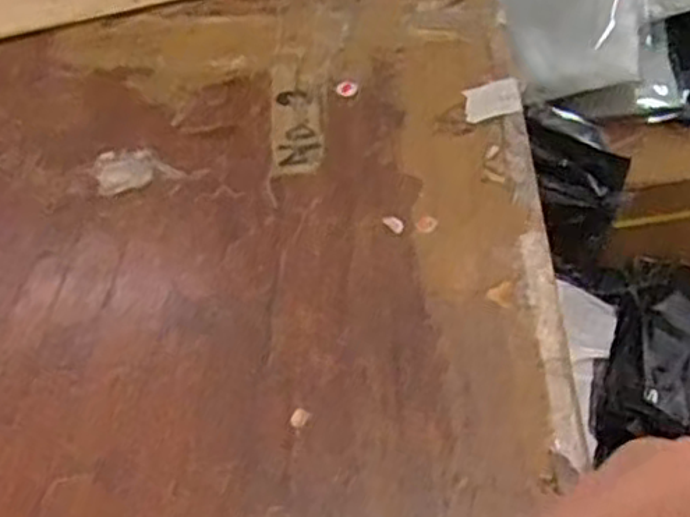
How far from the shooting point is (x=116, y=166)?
422 millimetres

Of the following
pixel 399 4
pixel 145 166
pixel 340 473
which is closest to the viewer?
pixel 340 473

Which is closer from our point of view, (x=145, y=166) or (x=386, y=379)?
(x=386, y=379)

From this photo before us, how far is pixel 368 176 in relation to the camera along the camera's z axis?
413 mm

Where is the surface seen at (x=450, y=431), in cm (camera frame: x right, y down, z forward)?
(3.9, 6.2, 33.1)

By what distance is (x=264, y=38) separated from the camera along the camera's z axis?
477 mm

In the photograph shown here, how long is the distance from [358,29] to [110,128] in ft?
0.461

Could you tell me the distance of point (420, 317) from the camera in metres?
0.362

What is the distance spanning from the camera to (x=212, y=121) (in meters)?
0.441

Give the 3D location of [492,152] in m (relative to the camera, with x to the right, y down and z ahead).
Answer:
(0.070, -0.050, 0.419)

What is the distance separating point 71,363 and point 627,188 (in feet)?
2.753

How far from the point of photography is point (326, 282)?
0.374m

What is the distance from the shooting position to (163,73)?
46.3cm

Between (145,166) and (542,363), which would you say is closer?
(542,363)

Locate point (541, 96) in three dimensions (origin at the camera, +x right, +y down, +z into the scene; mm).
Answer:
(230, -190, 1033)

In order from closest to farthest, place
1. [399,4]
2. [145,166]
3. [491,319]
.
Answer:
[491,319] < [145,166] < [399,4]

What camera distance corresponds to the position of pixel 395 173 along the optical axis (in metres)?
0.413

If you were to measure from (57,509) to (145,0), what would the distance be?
0.294 meters

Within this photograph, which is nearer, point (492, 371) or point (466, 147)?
point (492, 371)

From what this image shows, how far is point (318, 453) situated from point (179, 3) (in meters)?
0.286

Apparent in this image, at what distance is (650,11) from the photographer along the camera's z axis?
40.53 inches

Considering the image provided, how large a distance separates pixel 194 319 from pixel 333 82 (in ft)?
0.509

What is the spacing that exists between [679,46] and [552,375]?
0.853 metres
